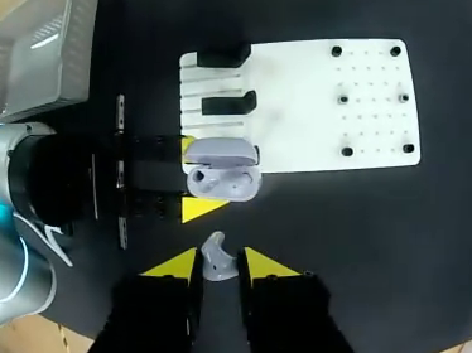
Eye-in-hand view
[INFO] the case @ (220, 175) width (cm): 4.9
